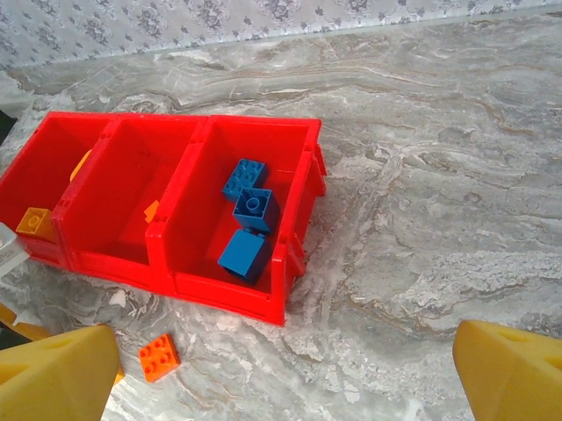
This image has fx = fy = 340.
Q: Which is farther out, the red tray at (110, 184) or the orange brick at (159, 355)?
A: red tray
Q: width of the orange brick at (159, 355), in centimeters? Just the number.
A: 3.3
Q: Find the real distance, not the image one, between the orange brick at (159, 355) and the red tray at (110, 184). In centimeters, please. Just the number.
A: 19.4
